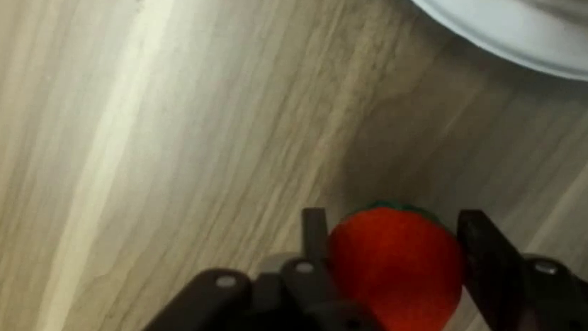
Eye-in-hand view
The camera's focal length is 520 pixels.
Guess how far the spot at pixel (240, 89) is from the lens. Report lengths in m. around 0.18 m
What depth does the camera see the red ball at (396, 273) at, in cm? around 15 cm
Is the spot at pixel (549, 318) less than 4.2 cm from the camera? no
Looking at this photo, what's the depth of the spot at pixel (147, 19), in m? around 0.18 m
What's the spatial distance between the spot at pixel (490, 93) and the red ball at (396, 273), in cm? around 7 cm
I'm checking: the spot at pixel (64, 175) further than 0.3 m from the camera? no
